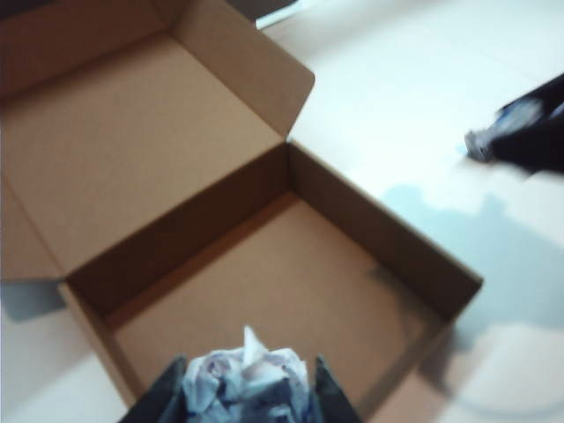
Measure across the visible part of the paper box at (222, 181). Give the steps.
True span ≈ 23.3 cm
Endpoints: (79, 323), (302, 102)
Span in pixels = sqrt((302 - 79)^2 + (323 - 102)^2) = 314 px
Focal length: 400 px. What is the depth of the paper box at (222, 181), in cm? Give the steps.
Distance from the camera = focal length * true span / span in pixels = 400 * 23.3 / 314 = 29.7 cm
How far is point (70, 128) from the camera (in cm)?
33.4
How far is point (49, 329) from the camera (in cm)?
30.5
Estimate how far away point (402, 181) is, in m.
0.390
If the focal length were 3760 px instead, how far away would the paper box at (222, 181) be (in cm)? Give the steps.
Distance from the camera = focal length * true span / span in pixels = 3760 * 23.3 / 314 = 279.0 cm
